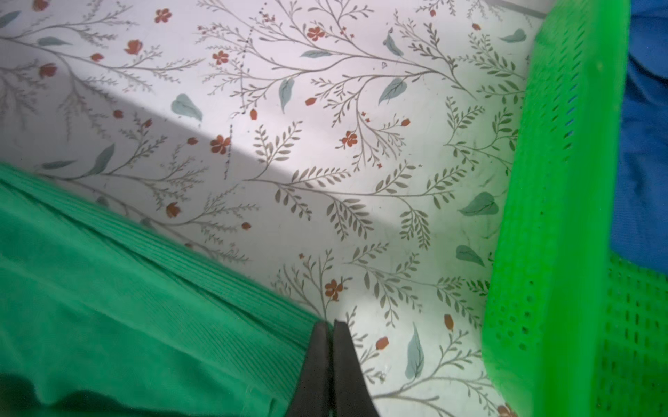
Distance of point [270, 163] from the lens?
Close to 190 mm.
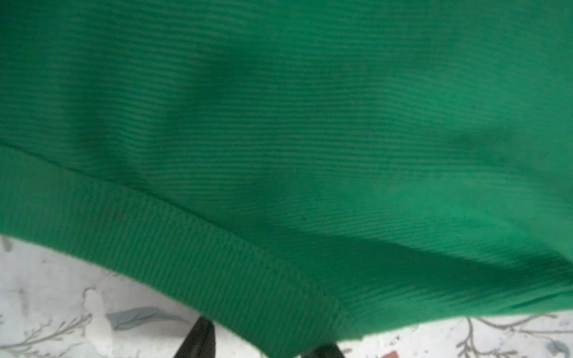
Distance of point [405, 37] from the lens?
Close to 70 mm.
